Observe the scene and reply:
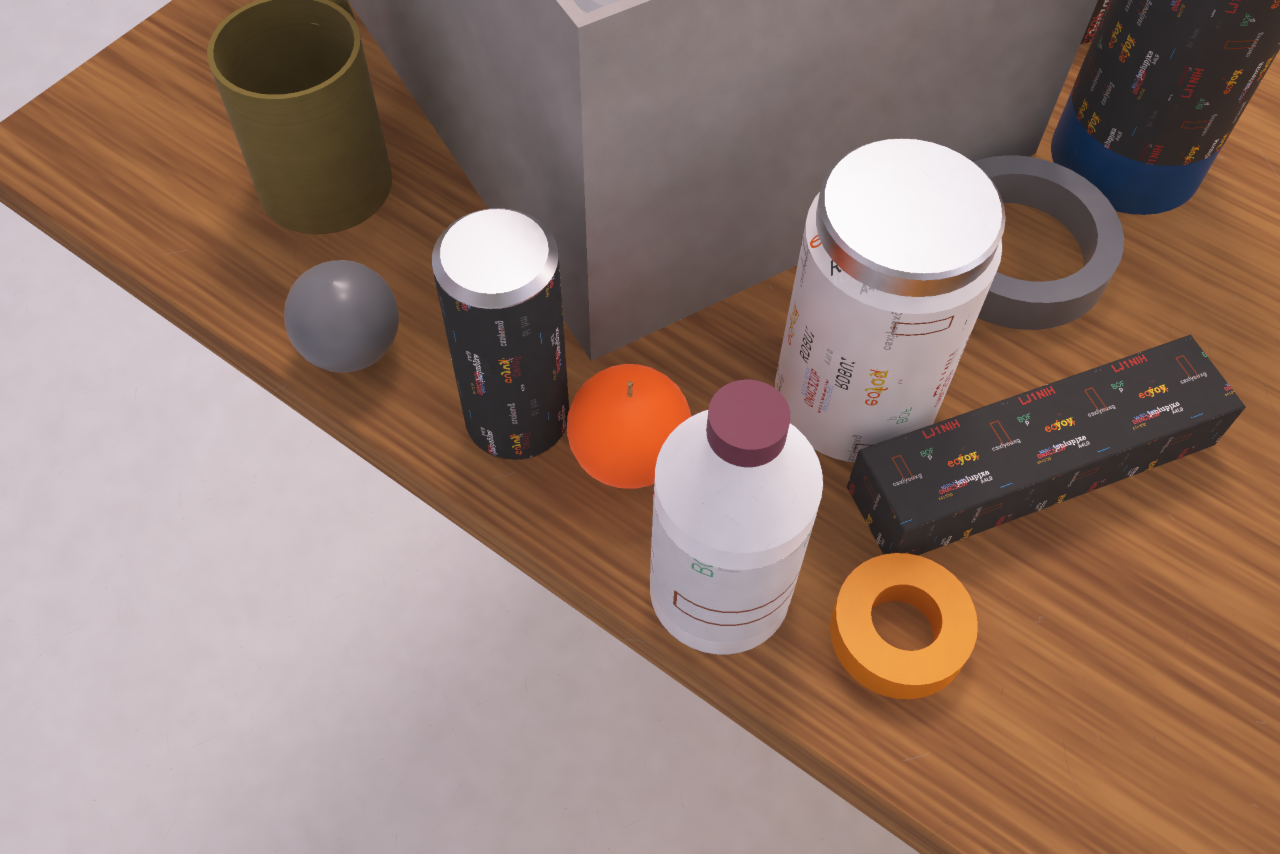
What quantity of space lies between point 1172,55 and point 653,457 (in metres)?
0.329

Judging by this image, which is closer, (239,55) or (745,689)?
(745,689)

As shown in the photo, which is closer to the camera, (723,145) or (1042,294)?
(723,145)

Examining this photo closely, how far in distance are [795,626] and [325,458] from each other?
118.3cm

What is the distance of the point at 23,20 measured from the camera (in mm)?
2076

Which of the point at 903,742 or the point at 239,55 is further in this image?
the point at 239,55

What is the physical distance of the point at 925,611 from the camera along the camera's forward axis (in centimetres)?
57.0

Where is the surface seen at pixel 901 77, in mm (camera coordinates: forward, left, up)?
(591, -126, 168)

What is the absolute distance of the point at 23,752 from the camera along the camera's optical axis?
1434 millimetres

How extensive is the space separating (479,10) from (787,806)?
3.575 feet

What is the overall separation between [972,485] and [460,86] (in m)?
0.328

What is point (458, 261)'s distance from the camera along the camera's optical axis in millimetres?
507

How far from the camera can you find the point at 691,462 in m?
0.467

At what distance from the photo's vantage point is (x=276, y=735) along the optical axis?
1448 mm

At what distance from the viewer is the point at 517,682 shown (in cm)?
148.5

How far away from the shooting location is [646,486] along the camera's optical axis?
606mm

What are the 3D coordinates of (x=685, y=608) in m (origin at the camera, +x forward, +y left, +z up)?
(0.530, -0.020, -0.078)
